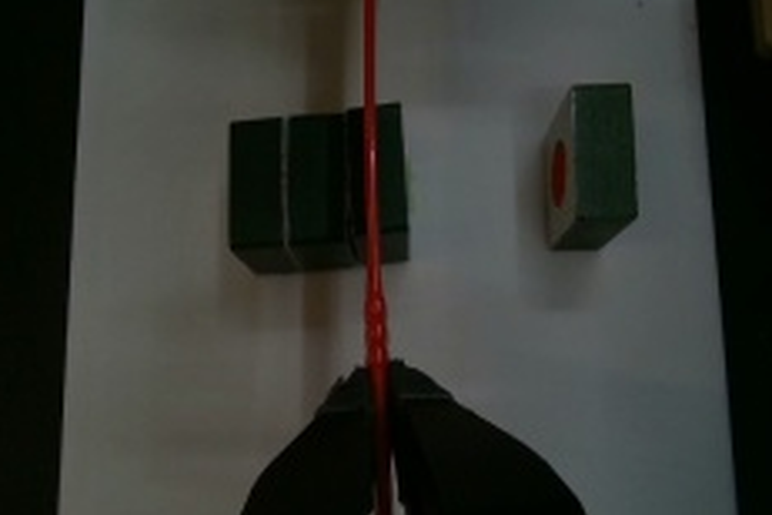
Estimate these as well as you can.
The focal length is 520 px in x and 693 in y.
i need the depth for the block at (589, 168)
15.7 cm
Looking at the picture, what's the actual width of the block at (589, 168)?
2.9 cm
